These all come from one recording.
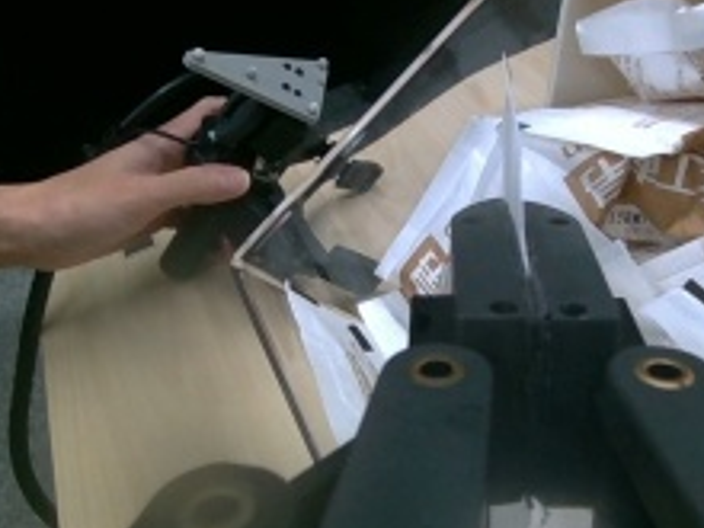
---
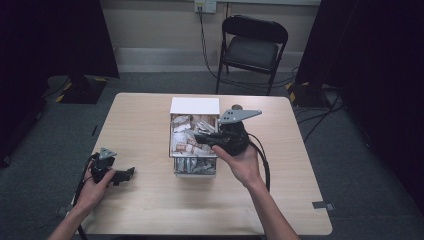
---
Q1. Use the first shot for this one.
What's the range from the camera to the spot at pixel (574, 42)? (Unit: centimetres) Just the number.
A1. 17.2

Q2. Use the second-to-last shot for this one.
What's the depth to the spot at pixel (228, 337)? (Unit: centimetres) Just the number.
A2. 43.9

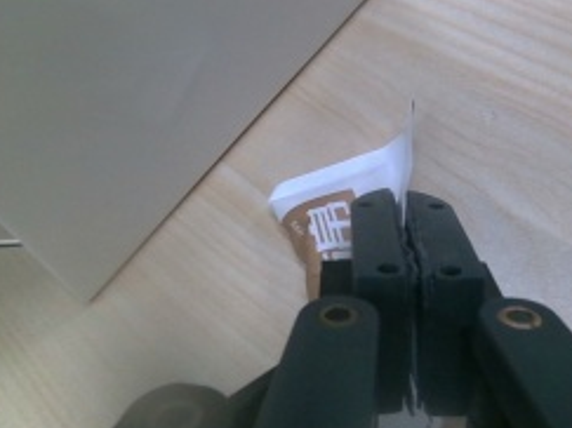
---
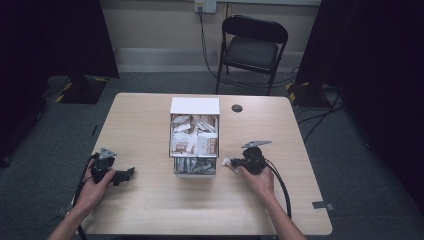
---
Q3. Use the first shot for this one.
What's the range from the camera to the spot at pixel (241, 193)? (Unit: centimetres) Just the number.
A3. 39.4

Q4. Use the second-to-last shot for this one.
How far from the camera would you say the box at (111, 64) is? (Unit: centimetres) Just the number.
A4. 10.5

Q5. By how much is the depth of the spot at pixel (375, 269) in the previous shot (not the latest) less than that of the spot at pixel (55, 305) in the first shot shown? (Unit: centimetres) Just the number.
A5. 42.2

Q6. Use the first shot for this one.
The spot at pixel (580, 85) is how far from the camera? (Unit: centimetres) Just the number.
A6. 17.9

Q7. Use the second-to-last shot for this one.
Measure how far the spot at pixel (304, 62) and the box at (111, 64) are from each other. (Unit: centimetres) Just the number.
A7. 5.9

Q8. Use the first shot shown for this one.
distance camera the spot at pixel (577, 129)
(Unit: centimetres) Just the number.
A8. 15.0

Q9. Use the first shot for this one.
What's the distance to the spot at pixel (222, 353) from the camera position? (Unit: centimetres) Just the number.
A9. 43.1

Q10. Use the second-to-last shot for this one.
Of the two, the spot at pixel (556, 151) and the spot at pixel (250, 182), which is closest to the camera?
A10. spot at pixel (556, 151)

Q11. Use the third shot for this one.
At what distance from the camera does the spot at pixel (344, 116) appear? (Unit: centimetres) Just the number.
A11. 13.9

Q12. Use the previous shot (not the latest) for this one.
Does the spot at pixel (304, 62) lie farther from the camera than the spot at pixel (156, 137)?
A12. yes

